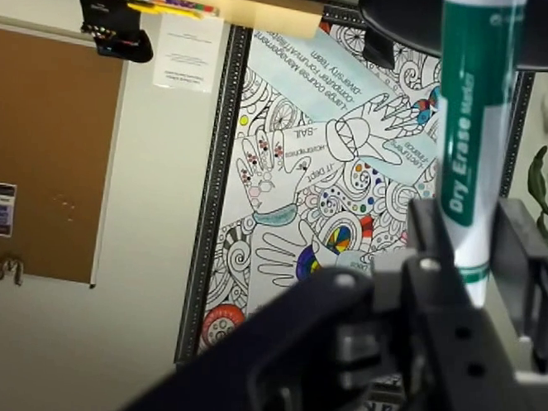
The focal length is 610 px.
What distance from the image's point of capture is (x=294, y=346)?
0.10m

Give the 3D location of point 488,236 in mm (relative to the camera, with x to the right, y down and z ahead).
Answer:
(58, 8, 158)

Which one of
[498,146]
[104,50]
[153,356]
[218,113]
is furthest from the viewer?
[153,356]

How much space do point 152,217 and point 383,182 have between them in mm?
983

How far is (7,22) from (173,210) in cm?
96.0

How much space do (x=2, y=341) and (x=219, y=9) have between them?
175.8 cm

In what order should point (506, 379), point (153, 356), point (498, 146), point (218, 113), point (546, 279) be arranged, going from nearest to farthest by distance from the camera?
point (506, 379), point (546, 279), point (498, 146), point (218, 113), point (153, 356)

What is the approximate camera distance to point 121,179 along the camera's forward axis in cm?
259.3

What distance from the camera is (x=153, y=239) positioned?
2.65 metres

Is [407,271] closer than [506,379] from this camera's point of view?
No

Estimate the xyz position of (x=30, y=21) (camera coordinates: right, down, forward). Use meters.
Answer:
(-0.934, -0.719, 2.462)

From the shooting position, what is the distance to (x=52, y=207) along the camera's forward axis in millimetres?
2629

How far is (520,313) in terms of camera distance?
0.13 meters

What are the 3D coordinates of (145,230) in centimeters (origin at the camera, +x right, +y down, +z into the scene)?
(-52.6, 10.0, 264.2)

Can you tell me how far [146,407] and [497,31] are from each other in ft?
0.36

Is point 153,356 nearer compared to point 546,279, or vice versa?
point 546,279

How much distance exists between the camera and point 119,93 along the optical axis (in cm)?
251.3

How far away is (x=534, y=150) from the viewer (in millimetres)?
2359

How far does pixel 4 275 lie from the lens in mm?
2706

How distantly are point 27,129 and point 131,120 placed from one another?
401 millimetres

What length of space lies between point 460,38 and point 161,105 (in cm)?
245.8

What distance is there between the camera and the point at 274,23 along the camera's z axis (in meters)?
1.99

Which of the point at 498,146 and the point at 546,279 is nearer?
the point at 546,279
